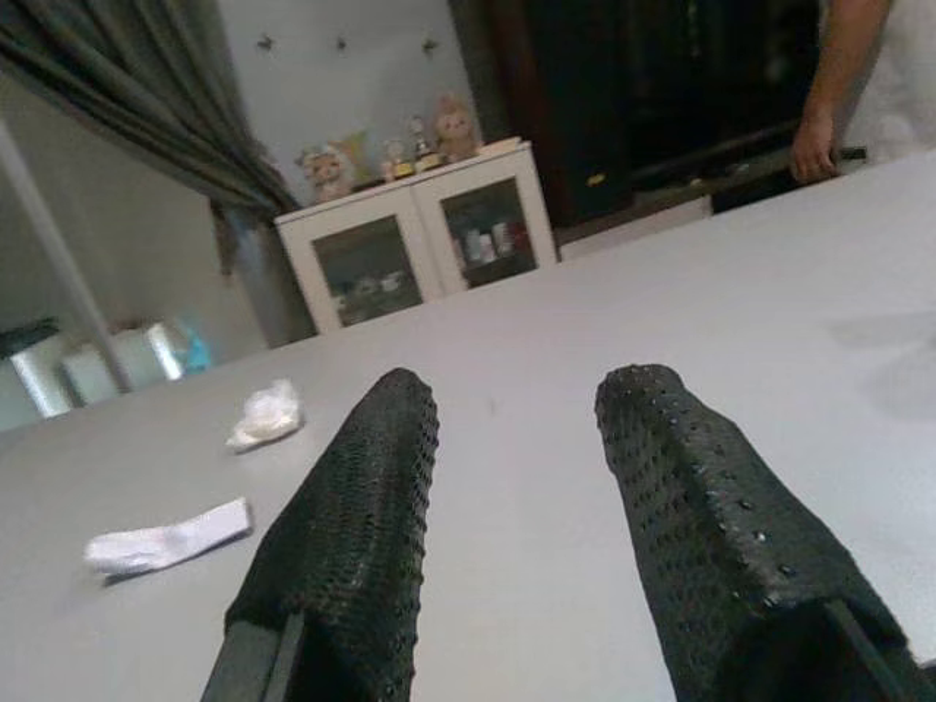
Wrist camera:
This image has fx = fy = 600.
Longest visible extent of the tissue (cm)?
6.5
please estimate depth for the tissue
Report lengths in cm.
49.6
